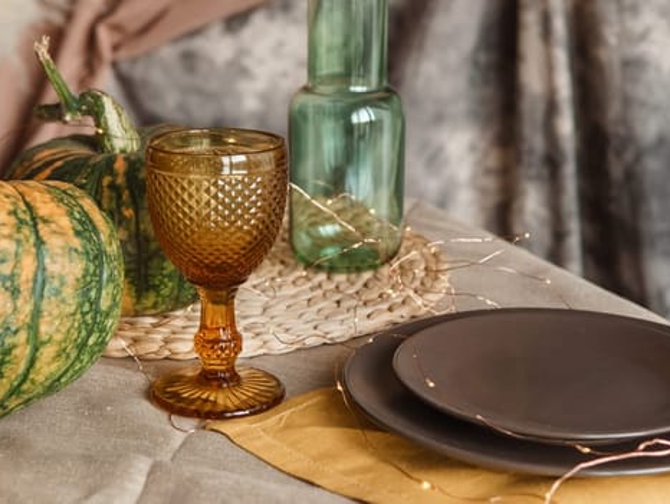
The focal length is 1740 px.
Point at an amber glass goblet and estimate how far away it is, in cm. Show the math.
Position in the image: (216, 254)
Opposite edges: (216, 128), (216, 416)
Apparent size = 416 - 128 = 288 px
Actual size ≈ 16.8 cm
Depth = focal length · actual size / apparent size = 1740 · 16.8 / 288 = 101.5 cm
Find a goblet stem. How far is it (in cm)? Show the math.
Position in the image: (216, 367)
Opposite edges: (214, 416), (220, 288)
Apparent size = √((220 - 214)² + (416 - 288)²) = 128 px
Actual size ≈ 7.8 cm
Depth = focal length · actual size / apparent size = 1740 · 7.8 / 128 = 106.0 cm
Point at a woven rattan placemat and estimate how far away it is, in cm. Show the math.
Position in the image: (304, 306)
Opposite edges: (105, 349), (446, 275)
Apparent size = √((446 - 105)² + (349 - 275)²) = 349 px
Actual size ≈ 24.8 cm
Depth = focal length · actual size / apparent size = 1740 · 24.8 / 349 = 123.6 cm
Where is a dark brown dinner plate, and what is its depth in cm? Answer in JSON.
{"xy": [535, 454], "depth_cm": 91.2}
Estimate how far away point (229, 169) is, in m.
0.994
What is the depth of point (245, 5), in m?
1.670
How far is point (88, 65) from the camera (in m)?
1.627
